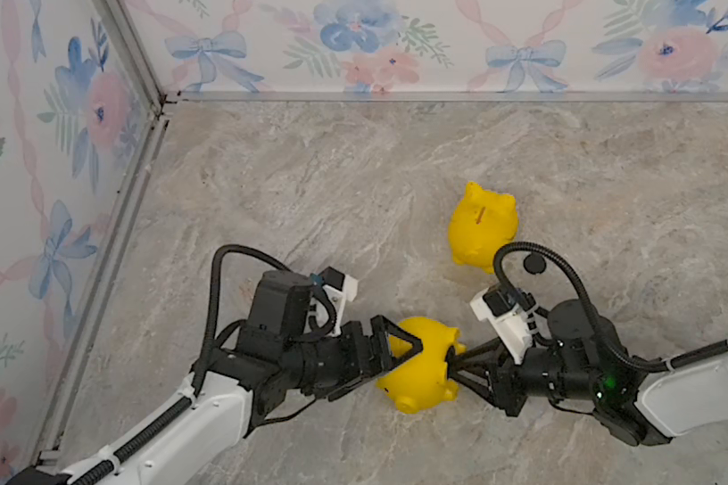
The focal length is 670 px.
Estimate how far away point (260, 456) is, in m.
0.84
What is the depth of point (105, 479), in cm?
46.2
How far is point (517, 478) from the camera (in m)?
0.82
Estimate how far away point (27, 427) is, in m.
0.92
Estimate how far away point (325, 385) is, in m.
0.76
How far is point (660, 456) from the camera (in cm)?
84.4
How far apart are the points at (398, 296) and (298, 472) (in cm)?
27.0
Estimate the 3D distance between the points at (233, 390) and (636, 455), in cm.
52.1
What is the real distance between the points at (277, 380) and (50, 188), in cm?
50.1
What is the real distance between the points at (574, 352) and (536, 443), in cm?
20.5
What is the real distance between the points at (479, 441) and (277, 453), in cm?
25.6
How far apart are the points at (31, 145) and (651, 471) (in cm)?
91.6
